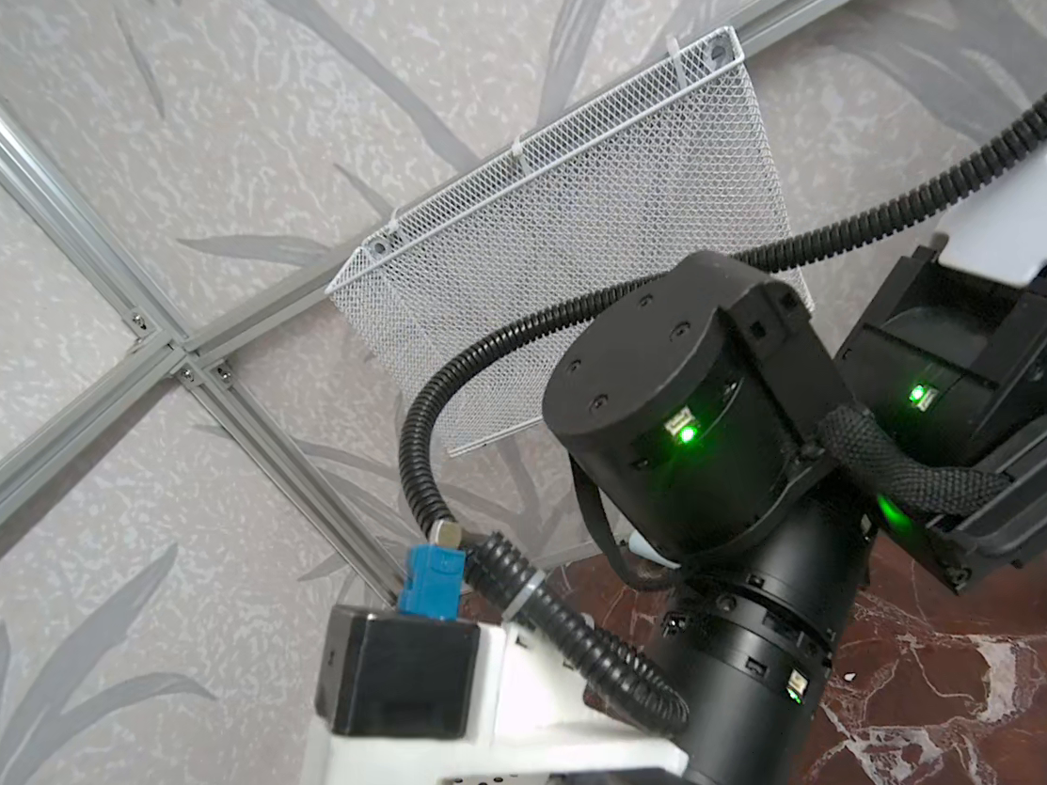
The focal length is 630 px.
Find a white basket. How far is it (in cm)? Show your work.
Pixel: (642, 180)
Opposite edges: (340, 310), (763, 127)
Apparent span = √((763 - 340)² + (310 - 127)²) = 461 px
True span ≈ 35.9 cm
Depth = focal length · true span / apparent span = 630 · 35.9 / 461 = 49.1 cm
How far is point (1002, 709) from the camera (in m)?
0.413
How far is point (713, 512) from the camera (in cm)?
17.8
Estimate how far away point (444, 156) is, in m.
0.553
